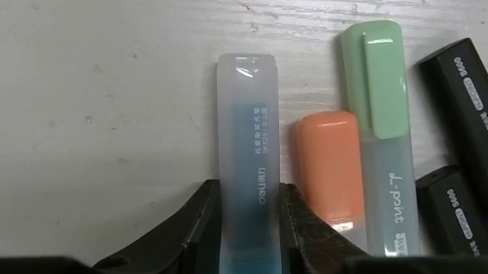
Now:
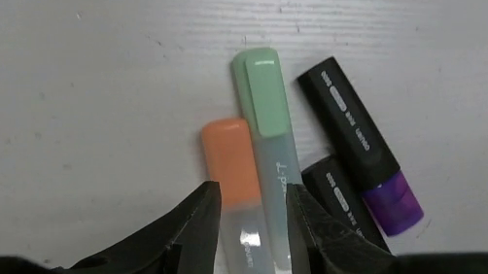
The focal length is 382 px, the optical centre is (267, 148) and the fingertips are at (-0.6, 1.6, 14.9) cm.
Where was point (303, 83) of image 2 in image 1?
[426, 70]
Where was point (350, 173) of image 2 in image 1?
[477, 191]
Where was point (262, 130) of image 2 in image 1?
[378, 130]
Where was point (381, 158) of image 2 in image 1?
out of view
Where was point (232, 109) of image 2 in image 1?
[334, 98]
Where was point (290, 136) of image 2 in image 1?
[407, 139]
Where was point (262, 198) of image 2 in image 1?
[366, 215]
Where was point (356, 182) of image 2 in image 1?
[483, 203]
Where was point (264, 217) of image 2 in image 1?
[366, 236]
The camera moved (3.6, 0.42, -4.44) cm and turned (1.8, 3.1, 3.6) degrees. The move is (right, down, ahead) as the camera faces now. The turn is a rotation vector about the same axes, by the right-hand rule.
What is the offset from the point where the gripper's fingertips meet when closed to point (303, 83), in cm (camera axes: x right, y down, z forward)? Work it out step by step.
Same point in image 1: (426, 70)
Lens distortion: small
Without the rotation = (426, 70) rotated by (-1.8, -3.1, -3.6) degrees = (397, 75)
Disparity in x = 397 - 303 = 94 px
Pixels from centre = 397 - 267 = 130 px
Depth = (focal length × move right - pixels from centre × move ahead) / disparity = (382 × 3.6 - 130 × (-4.44)) / 94 = (1375.2 - (-577.2)) / 94 = 1952.4 / 94 = 20.8 cm
Right of the camera = (x - centre x) × depth / focal length = (303 - 267) × 20.8 / 382 = 2.0 cm
Down from the camera = (y - centre y) × depth / focal length = (83 - 148) × 20.8 / 382 = -3.5 cm
Offset = (right, down, depth) - fingertips = (2.0, -3.5, 20.8) - (-0.6, 1.6, 14.9) = (2.6, -5.1, 5.9) cm
Would closing now pinch that exact spot? no
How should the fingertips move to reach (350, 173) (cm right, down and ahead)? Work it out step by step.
Same point in image 1: (477, 191)
Lens distortion: small
Without the rotation = (477, 191) rotated by (-1.8, -3.1, -3.6) degrees = (454, 189)
Disparity in x = 454 - 350 = 104 px
Pixels from centre = 454 - 267 = 187 px
Depth = (focal length × move right - pixels from centre × move ahead) / disparity = (382 × 3.6 - 187 × (-4.44)) / 104 = (1375.2 - (-830.28)) / 104 = 2205.48 / 104 = 21.2 cm
Right of the camera = (x - centre x) × depth / focal length = (350 - 267) × 21.2 / 382 = 4.6 cm
Down from the camera = (y - centre y) × depth / focal length = (173 - 148) × 21.2 / 382 = 1.4 cm
Offset = (right, down, depth) - fingertips = (4.6, 1.4, 21.2) - (-0.6, 1.6, 14.9) = (5.2, -0.2, 6.3) cm
Would closing now pinch that exact spot? no
